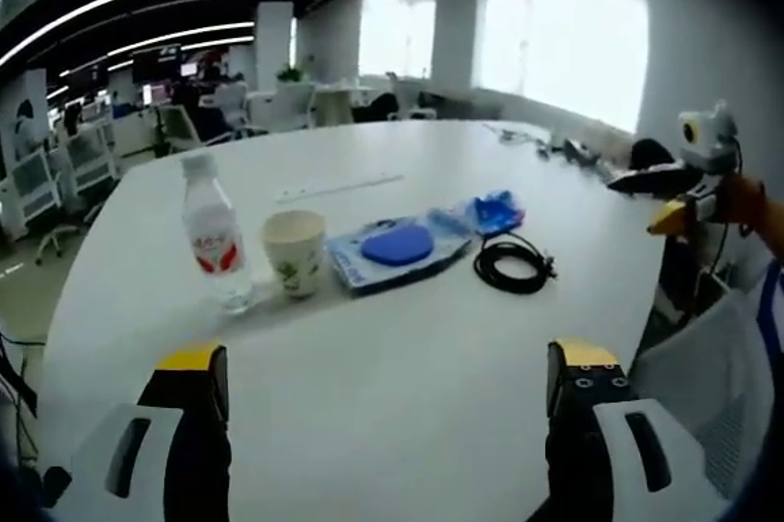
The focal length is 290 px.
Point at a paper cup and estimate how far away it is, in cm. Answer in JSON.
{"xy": [295, 252], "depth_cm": 27.8}
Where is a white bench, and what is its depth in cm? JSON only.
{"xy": [391, 407], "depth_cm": 20.7}
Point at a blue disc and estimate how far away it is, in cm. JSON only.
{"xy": [399, 248], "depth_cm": 38.8}
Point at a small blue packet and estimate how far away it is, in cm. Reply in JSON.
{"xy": [497, 212], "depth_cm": 50.1}
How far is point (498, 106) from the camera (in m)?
2.388
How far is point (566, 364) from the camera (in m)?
0.077
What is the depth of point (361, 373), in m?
0.236
